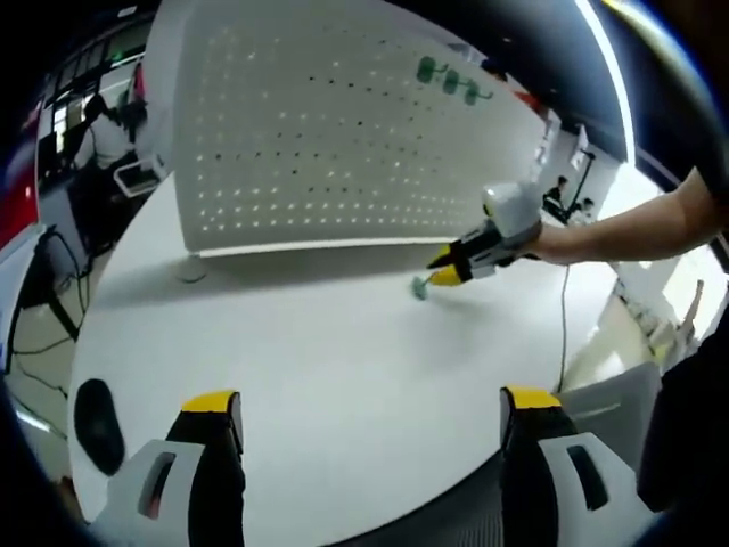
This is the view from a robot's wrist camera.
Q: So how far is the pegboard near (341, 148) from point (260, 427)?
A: 13.3 in
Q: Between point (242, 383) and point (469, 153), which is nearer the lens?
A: point (242, 383)
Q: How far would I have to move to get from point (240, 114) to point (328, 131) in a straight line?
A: 4.6 in
